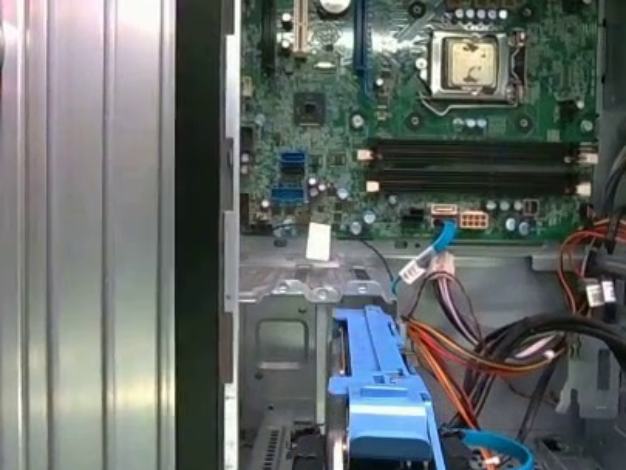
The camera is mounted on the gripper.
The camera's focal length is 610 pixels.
In camera coordinates, pixel 405,48 has a depth of 408mm.
Pixel 530,439 and pixel 405,48 sit about 288mm from each other.
The estimated depth of pixel 585,268 from the camera is 401mm.
Pixel 453,194 sits 410mm from the camera.
